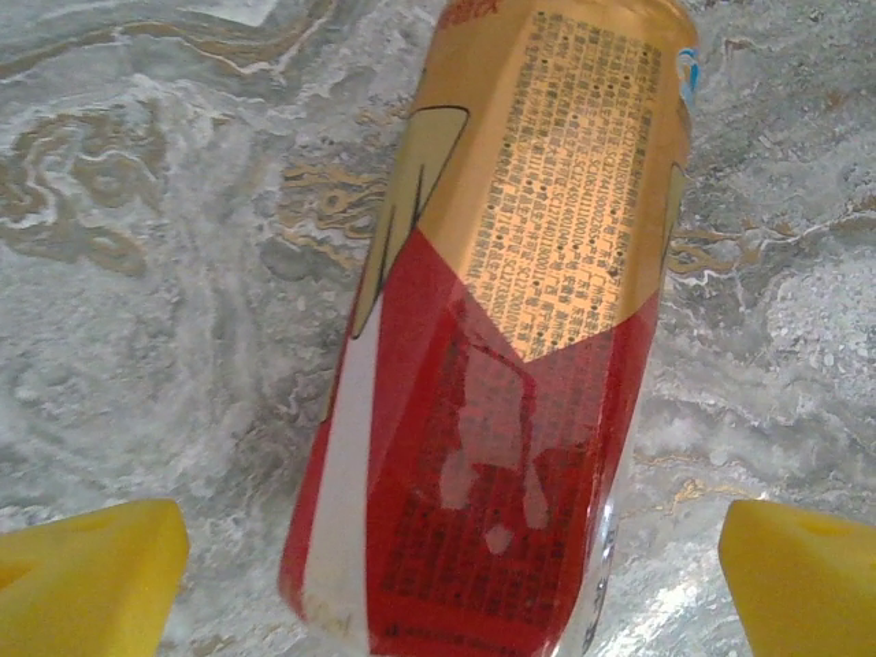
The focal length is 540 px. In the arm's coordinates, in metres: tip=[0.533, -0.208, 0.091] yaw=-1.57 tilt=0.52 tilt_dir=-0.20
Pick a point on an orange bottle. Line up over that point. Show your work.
Orange bottle: pixel (452, 533)
Going straight down, the gripper lands at: (451, 528)
Error right in the picture ~ 0.000 m
Error up in the picture ~ -0.001 m
Picture right, in the arm's axes = (cos(yaw), sin(yaw)) = (cos(-1.57), sin(-1.57)) = (0.001, -1.000)
Picture up, in the arm's axes = (-sin(yaw), cos(yaw)) = (1.000, 0.001)
Move = error right * picture right + error up * picture up = 0.000 * (0.001, -1.000) + (-0.001) * (1.000, 0.001) = (-0.001, 0.000) m
Target = tip + move = (0.533, -0.208) + (-0.001, 0.000) = (0.532, -0.208) m
Length of the move = sqrt((-0.001)**2 + 0.000**2) = 0.001 m
Already lined up (within 0.02 m)? 0.001 < 0.02, so yes
